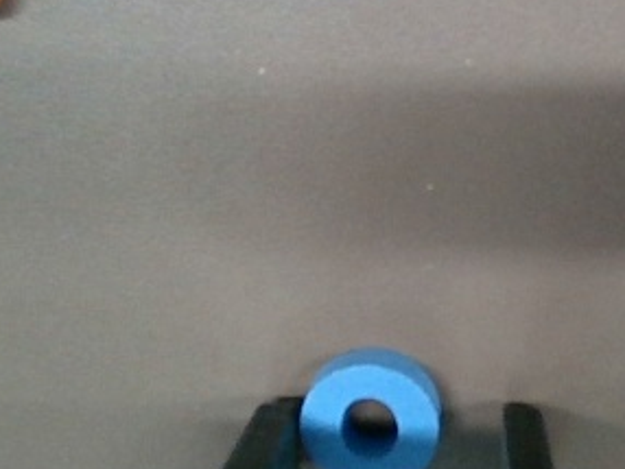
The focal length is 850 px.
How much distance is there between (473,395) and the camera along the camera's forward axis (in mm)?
156

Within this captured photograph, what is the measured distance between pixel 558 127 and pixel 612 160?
11mm

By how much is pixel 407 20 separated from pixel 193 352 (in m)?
0.073

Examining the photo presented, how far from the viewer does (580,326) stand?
0.484 feet

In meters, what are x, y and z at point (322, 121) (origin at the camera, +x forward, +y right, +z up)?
(0.147, 0.002, 0.020)

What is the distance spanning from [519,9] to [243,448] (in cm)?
8.6

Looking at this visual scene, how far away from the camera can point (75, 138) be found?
0.519 ft

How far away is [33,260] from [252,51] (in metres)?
0.058

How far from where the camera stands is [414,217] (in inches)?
5.85

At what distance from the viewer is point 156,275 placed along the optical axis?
163 millimetres

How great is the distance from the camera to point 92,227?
16.3 cm

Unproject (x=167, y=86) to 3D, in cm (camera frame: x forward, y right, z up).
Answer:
(15.2, -2.5, 2.6)

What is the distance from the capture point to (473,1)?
135mm

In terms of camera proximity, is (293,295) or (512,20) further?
(293,295)

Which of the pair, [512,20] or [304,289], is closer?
[512,20]

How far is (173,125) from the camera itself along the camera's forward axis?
153 mm

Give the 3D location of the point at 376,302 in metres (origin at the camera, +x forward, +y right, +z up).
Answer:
(0.155, 0.012, -0.012)

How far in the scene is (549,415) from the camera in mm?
154

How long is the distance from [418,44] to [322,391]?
0.064 metres

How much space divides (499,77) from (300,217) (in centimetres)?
4.3
